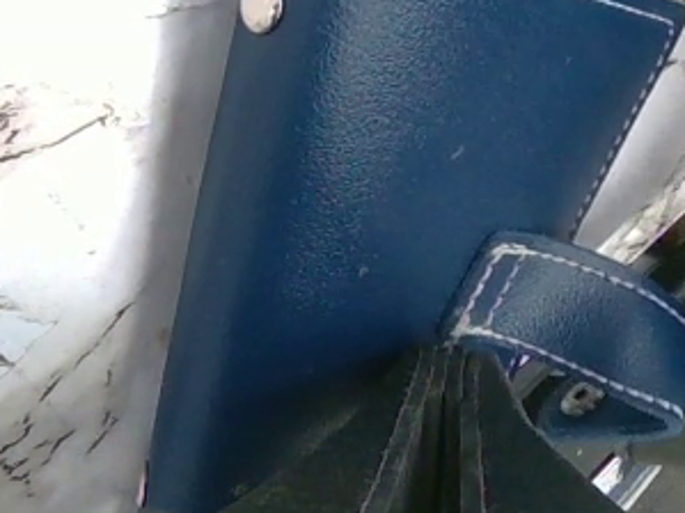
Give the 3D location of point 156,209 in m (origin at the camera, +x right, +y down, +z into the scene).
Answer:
(-0.024, -0.006, 0.123)

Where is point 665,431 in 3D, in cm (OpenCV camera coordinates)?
(5.5, 3.0, 14.8)

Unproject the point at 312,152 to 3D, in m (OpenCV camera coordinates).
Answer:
(-0.003, -0.013, 0.110)

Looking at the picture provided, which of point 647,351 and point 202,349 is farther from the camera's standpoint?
point 647,351

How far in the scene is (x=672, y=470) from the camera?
0.931 ft

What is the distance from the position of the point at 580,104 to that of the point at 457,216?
0.083 feet

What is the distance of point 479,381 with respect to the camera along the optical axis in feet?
0.407

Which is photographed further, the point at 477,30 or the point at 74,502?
the point at 74,502

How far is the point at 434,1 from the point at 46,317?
63 millimetres

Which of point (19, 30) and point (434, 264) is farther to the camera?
point (434, 264)

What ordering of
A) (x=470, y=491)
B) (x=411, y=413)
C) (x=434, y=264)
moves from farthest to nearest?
(x=434, y=264) → (x=411, y=413) → (x=470, y=491)

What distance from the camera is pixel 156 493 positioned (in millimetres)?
138

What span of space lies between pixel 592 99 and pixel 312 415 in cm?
6.3

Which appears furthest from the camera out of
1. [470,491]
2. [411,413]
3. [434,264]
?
[434,264]

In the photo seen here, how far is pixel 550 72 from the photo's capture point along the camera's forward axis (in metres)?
0.124

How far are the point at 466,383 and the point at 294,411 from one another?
2.5 centimetres

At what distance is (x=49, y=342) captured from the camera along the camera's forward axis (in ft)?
0.403

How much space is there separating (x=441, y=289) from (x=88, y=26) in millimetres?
61

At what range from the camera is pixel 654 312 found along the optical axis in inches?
5.77

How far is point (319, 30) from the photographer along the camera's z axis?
0.103 meters

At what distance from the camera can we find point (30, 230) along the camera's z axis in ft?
0.374

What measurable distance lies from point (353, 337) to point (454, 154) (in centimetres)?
3.0

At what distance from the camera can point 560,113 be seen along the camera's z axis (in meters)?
0.129
